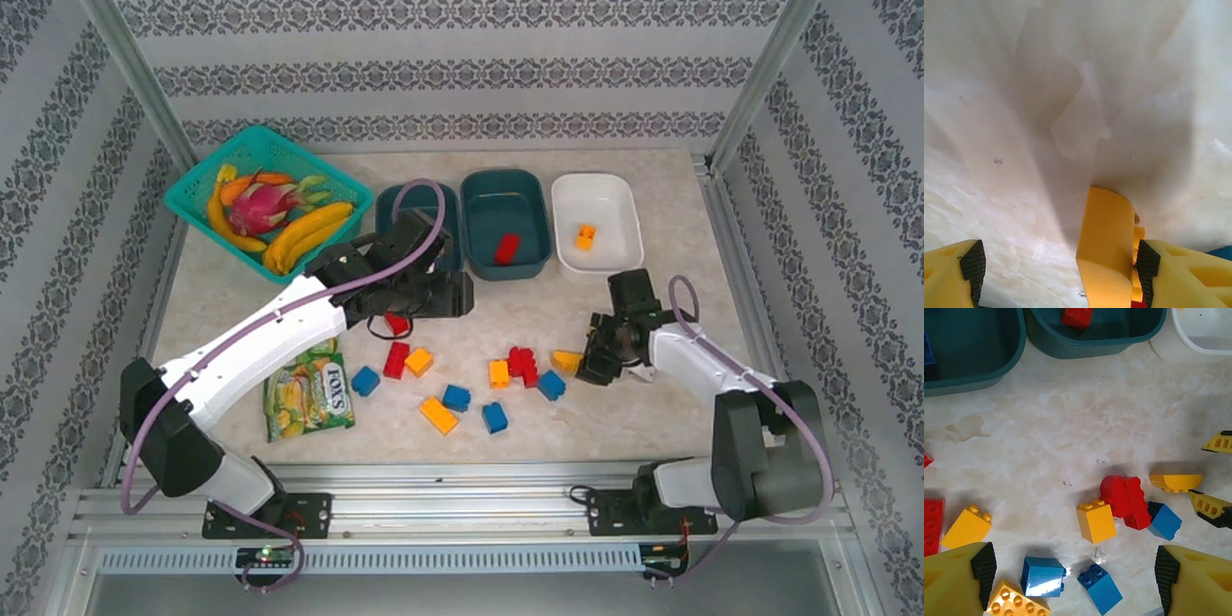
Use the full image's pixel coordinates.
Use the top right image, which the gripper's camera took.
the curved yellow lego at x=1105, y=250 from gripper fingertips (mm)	17
